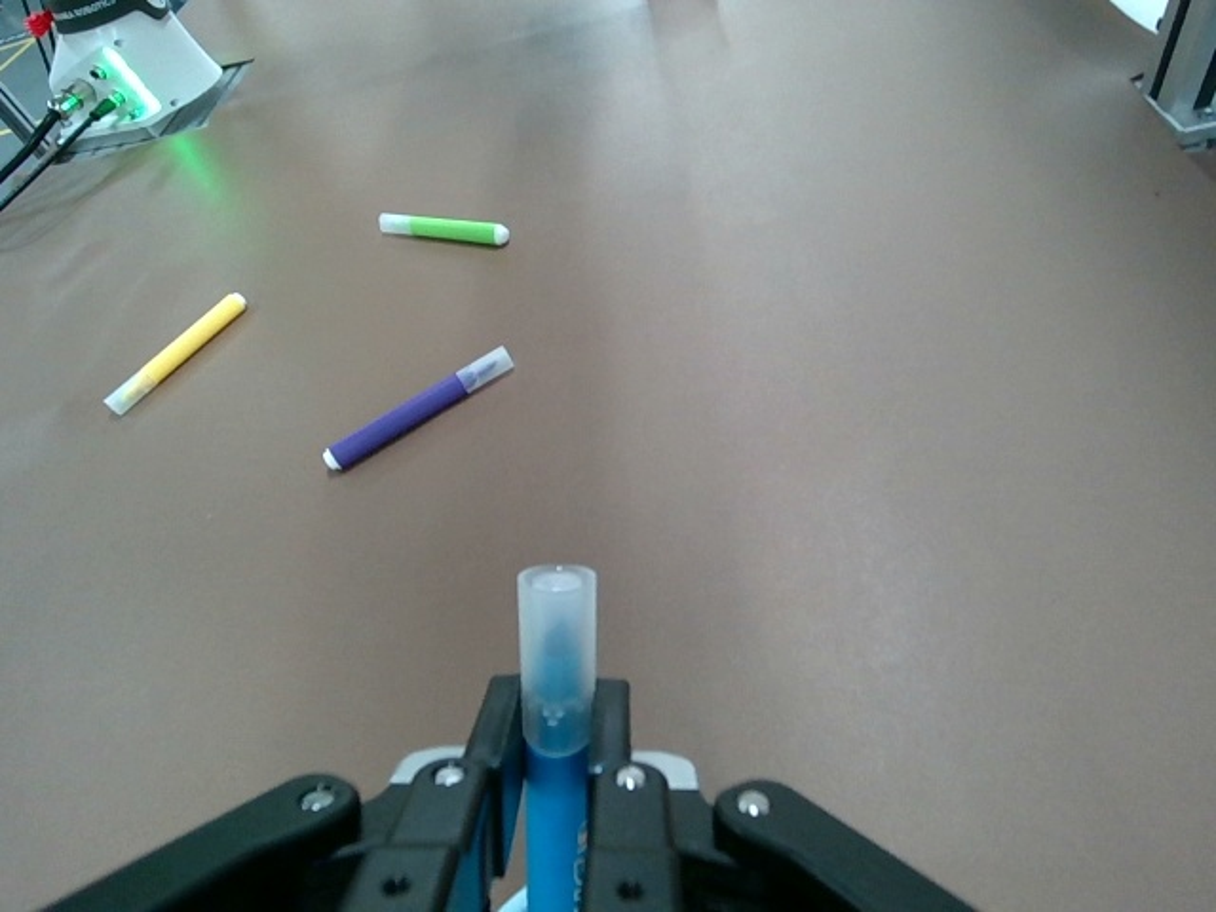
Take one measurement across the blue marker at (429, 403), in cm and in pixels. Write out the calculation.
True size ≈ 13.0 cm
Endpoints: (328, 464), (507, 357)
Apparent size = √((507 - 328)² + (464 - 357)²) = 209 px
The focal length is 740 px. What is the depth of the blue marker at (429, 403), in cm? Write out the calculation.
Distance from the camera = focal length × true size / apparent size = 740 × 13.0 / 209 = 46.0 cm
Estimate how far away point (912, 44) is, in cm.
61.7
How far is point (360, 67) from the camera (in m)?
0.910
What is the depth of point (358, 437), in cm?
45.6
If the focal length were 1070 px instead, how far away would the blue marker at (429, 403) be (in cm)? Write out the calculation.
Distance from the camera = focal length × true size / apparent size = 1070 × 13.0 / 209 = 66.6 cm
